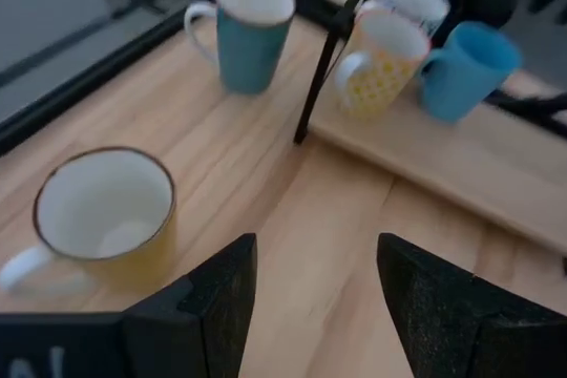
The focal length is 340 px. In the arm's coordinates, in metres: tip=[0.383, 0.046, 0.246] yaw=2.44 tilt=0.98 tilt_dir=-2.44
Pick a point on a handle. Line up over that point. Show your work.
Handle: at (33, 258)
Where the gripper would land: (239, 367)
Offset right in the picture ≈ -0.154 m
Offset up in the picture ≈ 0.048 m
Picture right, in the arm's axes = (cos(yaw), sin(yaw)) = (cos(2.44), sin(2.44)) = (-0.764, 0.645)
Picture up, in the arm's axes = (-sin(yaw), cos(yaw)) = (-0.645, -0.764)
Move = offset right * picture right + offset up * picture up = -0.154 * (-0.764, 0.645) + 0.048 * (-0.645, -0.764) = (0.087, -0.136) m
New position = tip + move = (0.383, 0.046) + (0.087, -0.136) = (0.470, -0.090) m
Distance to move = sqrt(0.087^2 + (-0.136)^2) = 0.161 m
Lined up before moving (within 0.02 m)? 0.161 >= 0.02, so no
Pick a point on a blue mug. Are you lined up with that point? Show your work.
Blue mug: at (450, 92)
Where the gripper would land: (239, 367)
Offset right in the picture ≈ 0.234 m
Offset up in the picture ≈ 0.307 m
Picture right, in the arm's axes = (cos(yaw), sin(yaw)) = (cos(2.44), sin(2.44)) = (-0.764, 0.645)
Picture up, in the arm's axes = (-sin(yaw), cos(yaw)) = (-0.645, -0.764)
Move = offset right * picture right + offset up * picture up = 0.234 * (-0.764, 0.645) + 0.307 * (-0.645, -0.764) = (-0.377, -0.084) m
New position = tip + move = (0.383, 0.046) + (-0.377, -0.084) = (0.006, -0.038) m
Distance to move = sqrt((-0.377)^2 + (-0.084)^2) = 0.386 m
Lined up (within 0.02 m)? 0.386 >= 0.02, so no
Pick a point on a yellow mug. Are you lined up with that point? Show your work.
Yellow mug: at (390, 45)
Where the gripper would land: (239, 367)
Offset right in the picture ≈ 0.127 m
Offset up in the picture ≈ 0.308 m
Picture right, in the arm's axes = (cos(yaw), sin(yaw)) = (cos(2.44), sin(2.44)) = (-0.764, 0.645)
Picture up, in the arm's axes = (-sin(yaw), cos(yaw)) = (-0.645, -0.764)
Move = offset right * picture right + offset up * picture up = 0.127 * (-0.764, 0.645) + 0.308 * (-0.645, -0.764) = (-0.296, -0.153) m
New position = tip + move = (0.383, 0.046) + (-0.296, -0.153) = (0.087, -0.107) m
Distance to move = sqrt((-0.296)^2 + (-0.153)^2) = 0.333 m
Lined up (within 0.02 m)? 0.333 >= 0.02, so no
